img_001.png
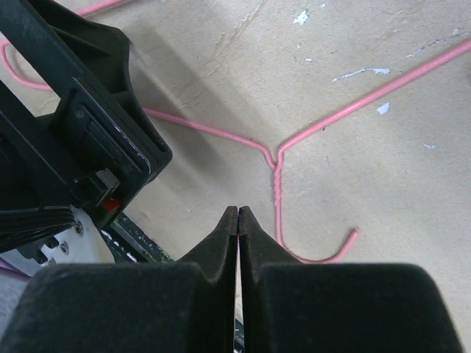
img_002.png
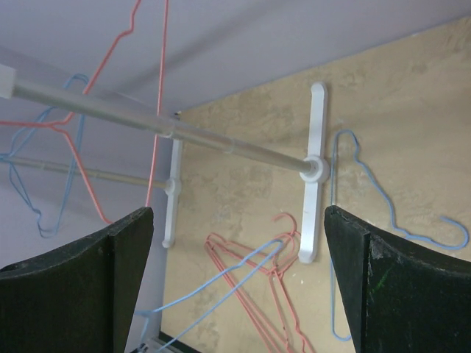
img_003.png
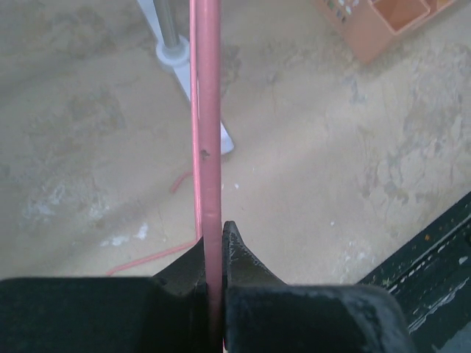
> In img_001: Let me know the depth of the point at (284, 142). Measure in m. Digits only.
0.200
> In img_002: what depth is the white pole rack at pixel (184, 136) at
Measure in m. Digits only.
0.360
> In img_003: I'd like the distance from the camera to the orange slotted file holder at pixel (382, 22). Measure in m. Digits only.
0.439
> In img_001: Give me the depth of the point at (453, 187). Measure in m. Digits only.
0.183
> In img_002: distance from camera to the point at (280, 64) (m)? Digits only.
0.658
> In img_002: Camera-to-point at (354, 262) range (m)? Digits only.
0.112
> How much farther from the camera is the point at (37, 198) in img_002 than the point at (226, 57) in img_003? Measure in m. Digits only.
0.217
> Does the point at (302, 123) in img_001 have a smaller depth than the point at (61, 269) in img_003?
yes
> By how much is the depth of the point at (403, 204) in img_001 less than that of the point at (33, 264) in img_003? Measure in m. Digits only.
0.199
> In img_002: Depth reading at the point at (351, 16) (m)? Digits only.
0.497
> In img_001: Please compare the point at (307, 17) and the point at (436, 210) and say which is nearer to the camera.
point at (307, 17)
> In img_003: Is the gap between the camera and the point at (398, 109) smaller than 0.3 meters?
no
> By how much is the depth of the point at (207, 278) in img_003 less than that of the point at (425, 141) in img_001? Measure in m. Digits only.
0.096
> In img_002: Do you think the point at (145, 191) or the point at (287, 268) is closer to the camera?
point at (287, 268)
